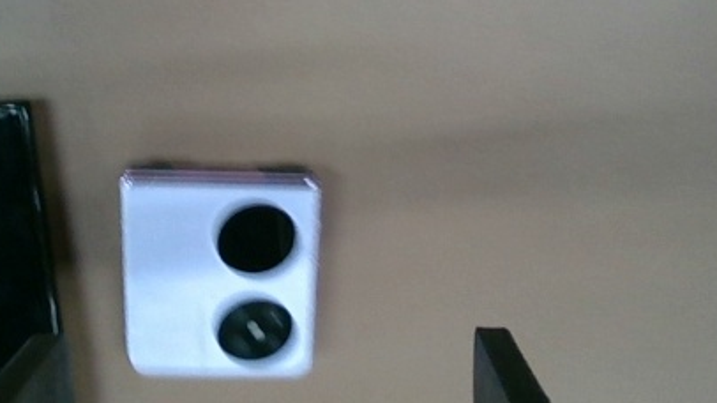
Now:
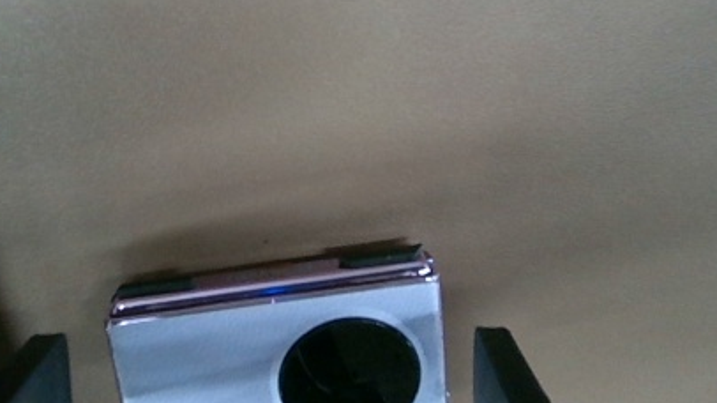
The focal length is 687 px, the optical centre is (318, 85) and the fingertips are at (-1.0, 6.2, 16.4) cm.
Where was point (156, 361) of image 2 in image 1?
[146, 211]
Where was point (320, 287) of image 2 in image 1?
[248, 183]
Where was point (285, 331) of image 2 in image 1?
[224, 205]
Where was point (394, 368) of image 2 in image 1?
[282, 232]
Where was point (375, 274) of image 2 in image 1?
[281, 182]
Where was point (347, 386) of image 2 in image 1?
[253, 241]
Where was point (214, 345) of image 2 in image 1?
[181, 208]
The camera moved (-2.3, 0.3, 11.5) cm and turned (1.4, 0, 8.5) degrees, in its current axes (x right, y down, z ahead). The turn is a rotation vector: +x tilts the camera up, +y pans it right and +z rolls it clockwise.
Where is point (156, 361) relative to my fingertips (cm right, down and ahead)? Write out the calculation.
In image 1: (146, 211)
Lens distortion: small
With the camera's turn undone = (146, 211) rotated by (-1.4, 0, -8.5) degrees = (167, 253)
Shift in y = 253 - 361 = -108 px
Pixels from centre = 253 - 85 = 168 px
Depth = (focal length * move down - pixels from centre * move ahead) / shift = (687 * 0.3 - 168 * 11.5) / (-108) = (206.1 - 1932) / (-108) = -1725.9 / (-108) = 16.0 cm
Right of the camera = (x - centre x) * depth / focal length = (156 - 318) * 16.0 / 687 = -3.8 cm
Down from the camera = (y - centre y) * depth / focal length = (361 - 85) * 16.0 / 687 = 6.4 cm
From the fingertips = (right, down, depth) - fingertips = (-3.8, 6.4, 16.0) - (-1.0, 6.2, 16.4) = (-2.8, 0.2, -0.4) cm
Would the fingertips close on that exact spot? maybe
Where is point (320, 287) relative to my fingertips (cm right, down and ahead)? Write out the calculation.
In image 1: (248, 183)
Lens distortion: small
With the camera's turn undone = (248, 183) rotated by (-1.4, 0, -8.5) degrees = (264, 209)
Shift in y = 209 - 287 = -78 px
Pixels from centre = 209 - 85 = 124 px
Depth = (focal length * move down - pixels from centre * move ahead) / shift = (687 * 0.3 - 124 * 11.5) / (-78) = (206.1 - 1426) / (-78) = -1219.9 / (-78) = 15.6 cm
Right of the camera = (x - centre x) * depth / focal length = (320 - 318) * 15.6 / 687 = 0.0 cm
Down from the camera = (y - centre y) * depth / focal length = (287 - 85) * 15.6 / 687 = 4.6 cm
From the fingertips = (right, down, depth) - fingertips = (0.0, 4.6, 15.6) - (-1.0, 6.2, 16.4) = (1.0, -1.6, -0.8) cm
Would the fingertips close on that exact spot? maybe
